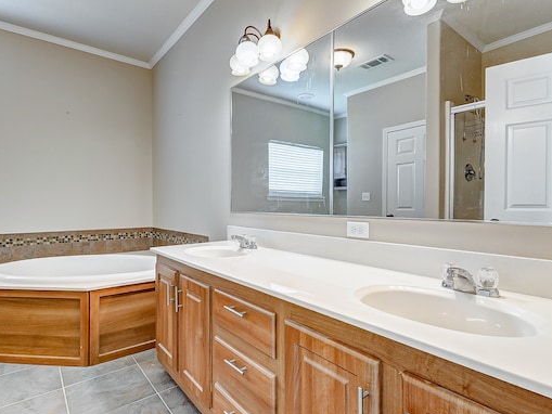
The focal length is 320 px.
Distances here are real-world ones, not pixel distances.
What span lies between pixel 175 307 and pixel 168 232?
6.26ft

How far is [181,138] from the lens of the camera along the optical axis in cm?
321

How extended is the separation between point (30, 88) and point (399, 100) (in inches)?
139

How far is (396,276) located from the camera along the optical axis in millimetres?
1215

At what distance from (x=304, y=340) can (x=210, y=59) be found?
8.26ft

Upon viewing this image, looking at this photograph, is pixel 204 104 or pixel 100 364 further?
pixel 204 104

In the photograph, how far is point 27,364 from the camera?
2.16 m

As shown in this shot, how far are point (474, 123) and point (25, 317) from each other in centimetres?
288

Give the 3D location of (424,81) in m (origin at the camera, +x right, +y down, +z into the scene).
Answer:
(0.62, -0.52, 1.33)

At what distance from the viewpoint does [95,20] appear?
2.94 m

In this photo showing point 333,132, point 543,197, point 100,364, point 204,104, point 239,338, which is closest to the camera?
point 543,197

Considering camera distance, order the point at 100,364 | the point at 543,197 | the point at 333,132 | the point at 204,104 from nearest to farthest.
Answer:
1. the point at 543,197
2. the point at 333,132
3. the point at 100,364
4. the point at 204,104

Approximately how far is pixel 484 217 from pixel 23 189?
380 centimetres

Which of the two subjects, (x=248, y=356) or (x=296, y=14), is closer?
(x=248, y=356)

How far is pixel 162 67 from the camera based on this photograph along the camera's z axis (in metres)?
3.64

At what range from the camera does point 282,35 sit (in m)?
2.03

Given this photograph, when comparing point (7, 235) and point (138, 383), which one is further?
point (7, 235)

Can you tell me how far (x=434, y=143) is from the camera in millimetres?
1290

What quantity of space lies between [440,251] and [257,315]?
0.73 meters

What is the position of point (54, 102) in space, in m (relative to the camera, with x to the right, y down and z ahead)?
(-2.29, -1.08, 3.27)

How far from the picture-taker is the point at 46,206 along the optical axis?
3224 millimetres

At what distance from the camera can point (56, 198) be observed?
3.28 m

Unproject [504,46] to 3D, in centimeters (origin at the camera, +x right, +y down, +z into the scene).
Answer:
(79, -56, 111)
